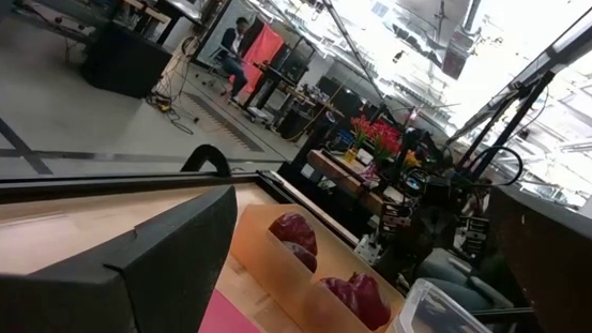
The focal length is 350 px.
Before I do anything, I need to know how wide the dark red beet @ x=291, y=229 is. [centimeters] 4.2 centimeters
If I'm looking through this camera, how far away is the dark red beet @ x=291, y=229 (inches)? 20.0 inches
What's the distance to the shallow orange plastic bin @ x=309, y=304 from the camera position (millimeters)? 433 millimeters
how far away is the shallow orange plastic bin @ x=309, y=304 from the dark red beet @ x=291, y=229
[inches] 4.4 inches
